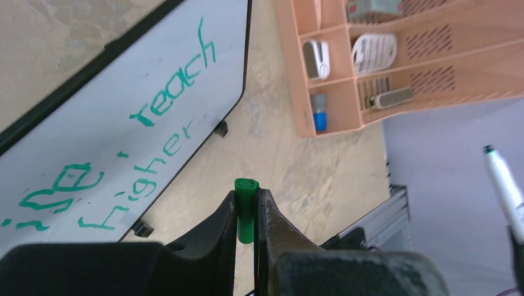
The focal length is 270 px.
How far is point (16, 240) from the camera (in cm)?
15.6
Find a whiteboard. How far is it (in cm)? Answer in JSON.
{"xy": [97, 149], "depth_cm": 17.0}
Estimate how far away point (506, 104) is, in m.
0.482
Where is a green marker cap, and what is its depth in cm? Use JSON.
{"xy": [246, 185], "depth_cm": 13.7}
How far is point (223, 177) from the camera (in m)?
0.392
